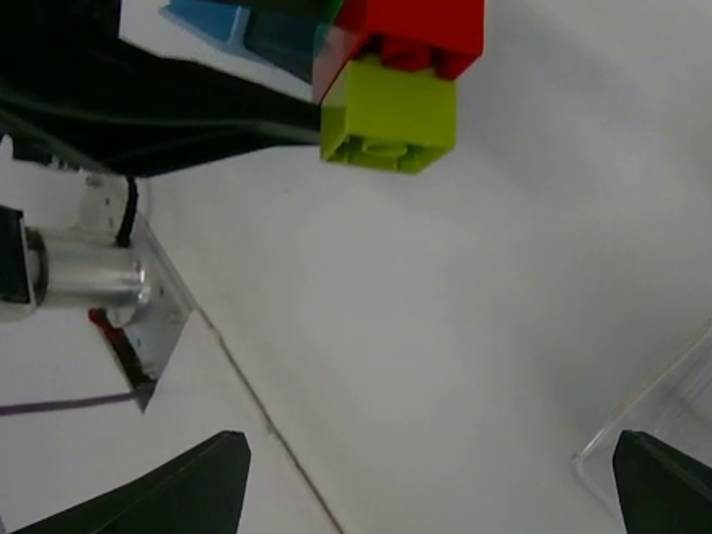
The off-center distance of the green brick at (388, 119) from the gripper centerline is 1.1 cm to the left.
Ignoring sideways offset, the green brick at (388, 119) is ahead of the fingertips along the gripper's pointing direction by 7.8 cm.
